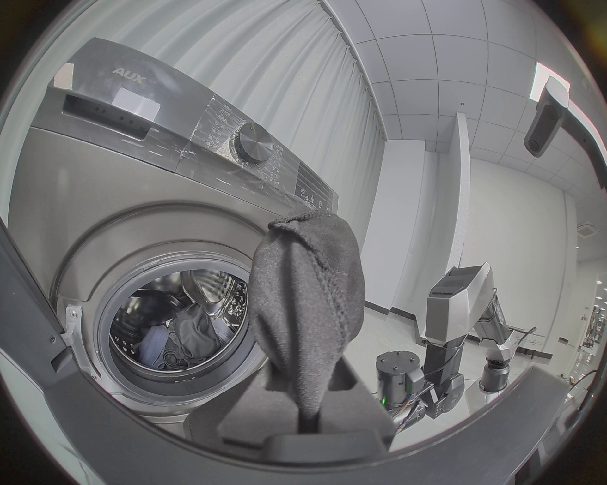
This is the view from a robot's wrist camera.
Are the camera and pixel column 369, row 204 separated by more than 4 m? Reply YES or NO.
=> NO
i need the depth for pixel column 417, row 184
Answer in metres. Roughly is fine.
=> ~2.2 m
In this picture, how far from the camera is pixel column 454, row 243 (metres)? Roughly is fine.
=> ~1.4 m
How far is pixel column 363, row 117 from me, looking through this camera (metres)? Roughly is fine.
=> ~1.7 m
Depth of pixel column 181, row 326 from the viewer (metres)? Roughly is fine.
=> ~0.3 m
